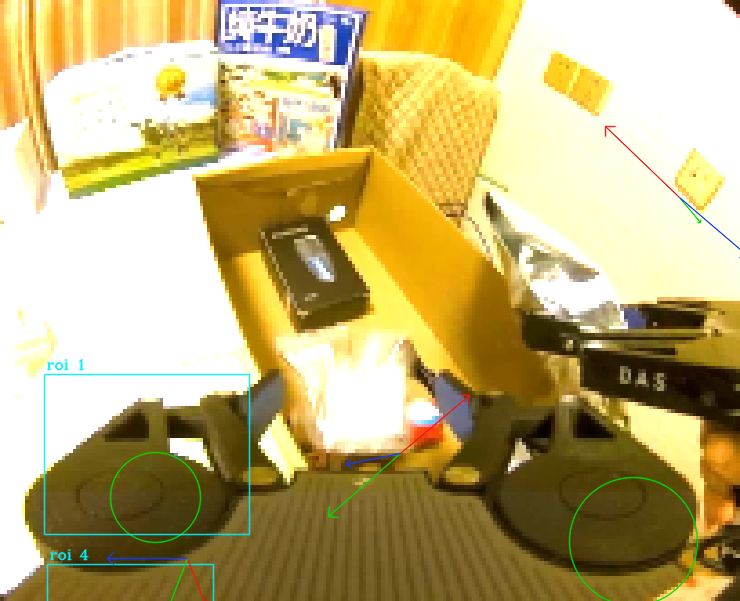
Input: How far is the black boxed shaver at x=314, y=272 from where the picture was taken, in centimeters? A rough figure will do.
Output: 35 cm
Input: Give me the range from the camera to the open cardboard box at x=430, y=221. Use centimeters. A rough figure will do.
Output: 34 cm
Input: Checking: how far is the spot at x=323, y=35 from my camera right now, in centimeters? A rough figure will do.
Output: 39 cm
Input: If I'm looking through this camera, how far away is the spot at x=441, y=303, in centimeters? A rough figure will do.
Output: 37 cm
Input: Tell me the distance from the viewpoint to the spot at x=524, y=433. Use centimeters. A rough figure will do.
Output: 8 cm
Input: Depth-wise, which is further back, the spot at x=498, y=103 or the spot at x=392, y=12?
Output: the spot at x=498, y=103
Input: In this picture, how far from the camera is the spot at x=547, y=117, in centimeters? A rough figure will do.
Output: 64 cm
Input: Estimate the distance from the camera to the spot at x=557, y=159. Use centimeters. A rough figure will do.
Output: 65 cm
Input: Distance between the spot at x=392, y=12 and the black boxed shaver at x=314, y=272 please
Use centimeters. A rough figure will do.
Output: 55 cm
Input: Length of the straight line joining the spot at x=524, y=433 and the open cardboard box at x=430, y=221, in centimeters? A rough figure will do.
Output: 28 cm
